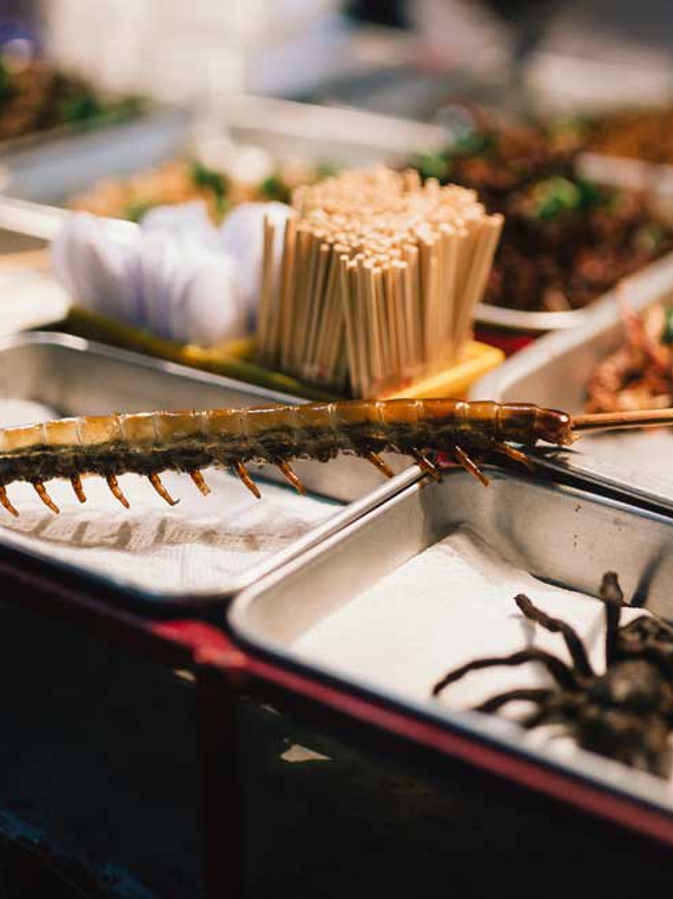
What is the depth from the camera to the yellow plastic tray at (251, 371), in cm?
56.2
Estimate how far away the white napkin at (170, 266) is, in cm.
57.5
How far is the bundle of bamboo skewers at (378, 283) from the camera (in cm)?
53.3
